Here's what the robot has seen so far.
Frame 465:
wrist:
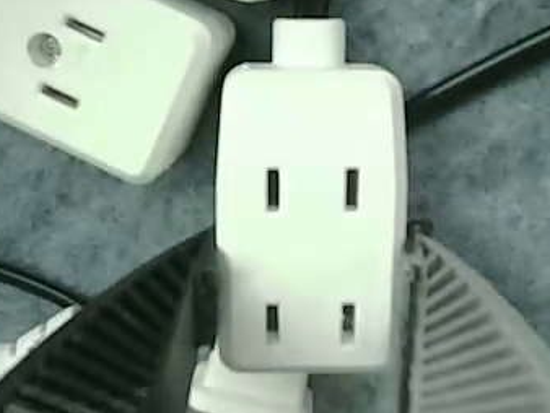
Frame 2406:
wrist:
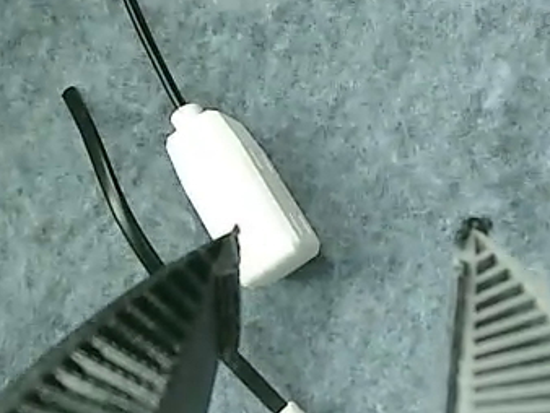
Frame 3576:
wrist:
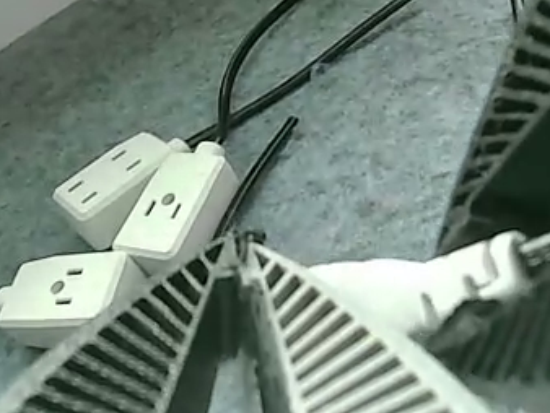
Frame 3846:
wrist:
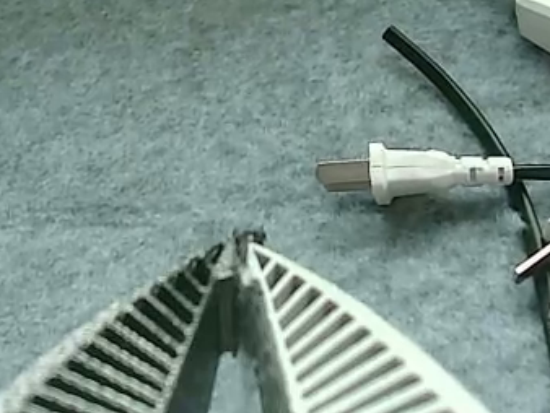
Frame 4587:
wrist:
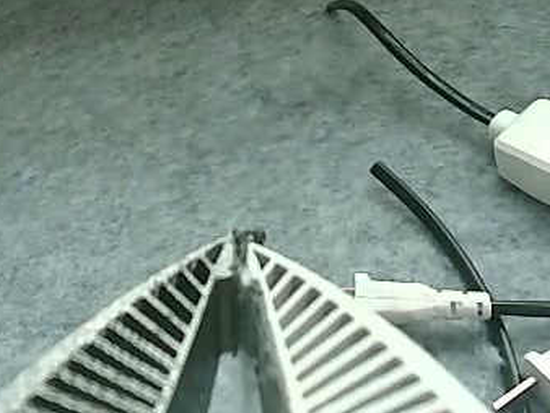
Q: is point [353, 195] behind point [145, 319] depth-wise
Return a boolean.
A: true
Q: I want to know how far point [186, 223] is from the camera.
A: 276 mm
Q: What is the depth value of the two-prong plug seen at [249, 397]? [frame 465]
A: 128 mm
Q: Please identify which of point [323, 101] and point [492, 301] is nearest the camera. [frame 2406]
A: point [492, 301]
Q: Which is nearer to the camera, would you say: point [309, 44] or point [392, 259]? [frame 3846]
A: point [392, 259]
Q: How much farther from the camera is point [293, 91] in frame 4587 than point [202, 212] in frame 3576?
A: 48 mm
